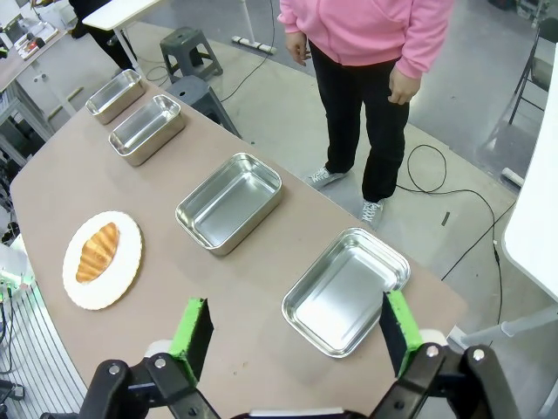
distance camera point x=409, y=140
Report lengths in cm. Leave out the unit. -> 172
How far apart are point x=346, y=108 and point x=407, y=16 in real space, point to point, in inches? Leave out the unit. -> 23
